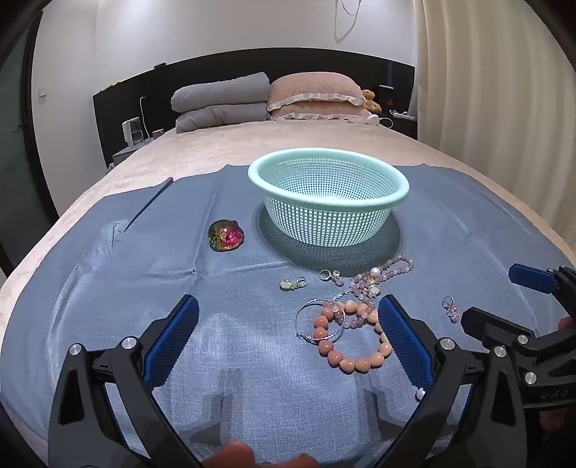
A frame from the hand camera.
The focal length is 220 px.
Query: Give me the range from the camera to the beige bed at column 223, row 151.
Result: The camera is 25.4 inches from the beige bed.
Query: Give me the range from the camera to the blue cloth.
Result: The camera is 9.8 inches from the blue cloth.
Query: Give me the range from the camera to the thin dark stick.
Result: The camera is 14.9 inches from the thin dark stick.
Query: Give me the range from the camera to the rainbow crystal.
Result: The camera is 10.5 inches from the rainbow crystal.
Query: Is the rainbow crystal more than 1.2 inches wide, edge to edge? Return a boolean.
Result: true
